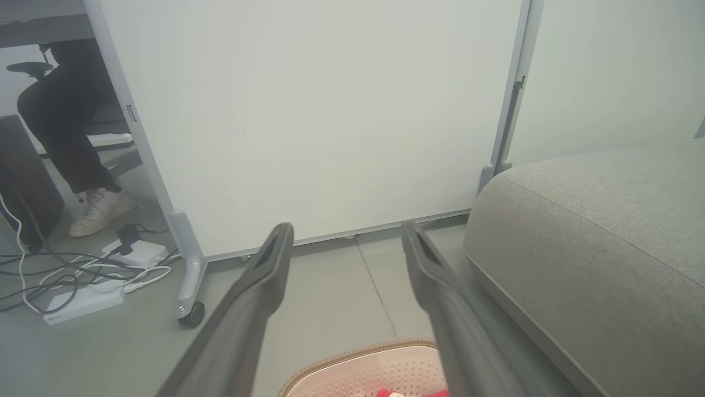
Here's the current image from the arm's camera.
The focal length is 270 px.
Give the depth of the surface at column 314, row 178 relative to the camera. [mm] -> 741 mm, roughly.
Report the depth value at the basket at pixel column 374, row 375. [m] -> Estimated at 0.436 m.
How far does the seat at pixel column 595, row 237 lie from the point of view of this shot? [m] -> Looks like 0.385 m.
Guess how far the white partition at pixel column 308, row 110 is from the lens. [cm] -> That's 65.2 cm.
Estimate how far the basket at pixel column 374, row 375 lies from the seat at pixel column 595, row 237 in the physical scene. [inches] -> I get 15.6 in.
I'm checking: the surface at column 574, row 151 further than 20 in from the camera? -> Yes
